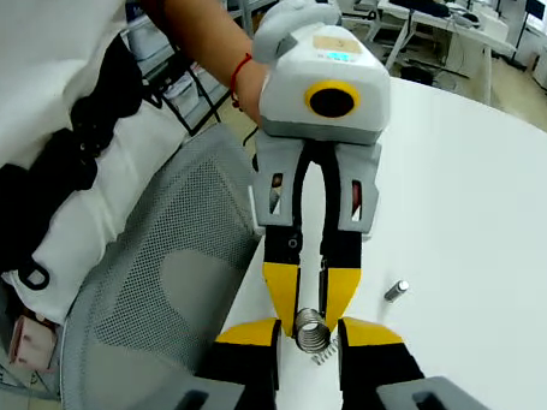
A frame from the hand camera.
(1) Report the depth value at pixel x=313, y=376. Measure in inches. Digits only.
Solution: 10.2
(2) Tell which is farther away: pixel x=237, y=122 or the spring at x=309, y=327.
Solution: pixel x=237, y=122
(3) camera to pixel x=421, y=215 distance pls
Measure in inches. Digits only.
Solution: 14.3
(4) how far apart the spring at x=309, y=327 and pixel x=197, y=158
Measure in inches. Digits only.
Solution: 10.4
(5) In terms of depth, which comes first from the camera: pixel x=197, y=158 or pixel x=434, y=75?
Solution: pixel x=197, y=158
